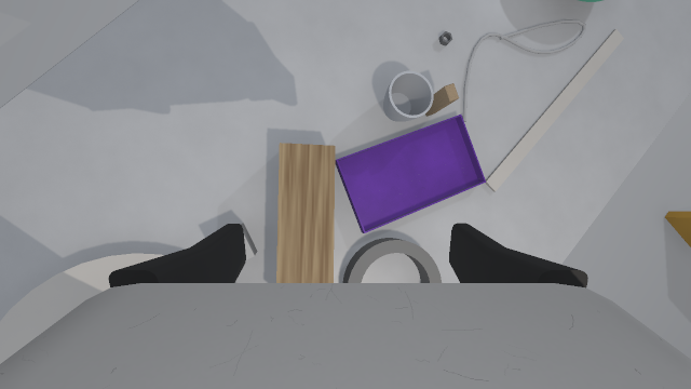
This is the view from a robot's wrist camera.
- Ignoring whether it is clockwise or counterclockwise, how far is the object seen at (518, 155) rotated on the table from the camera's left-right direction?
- 46 degrees
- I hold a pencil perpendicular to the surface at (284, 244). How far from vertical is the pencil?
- 0 degrees
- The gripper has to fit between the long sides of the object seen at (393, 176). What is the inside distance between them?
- 3 in
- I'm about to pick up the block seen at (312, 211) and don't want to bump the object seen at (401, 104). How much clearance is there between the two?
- 3 in
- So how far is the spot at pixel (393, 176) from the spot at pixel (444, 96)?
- 4 in
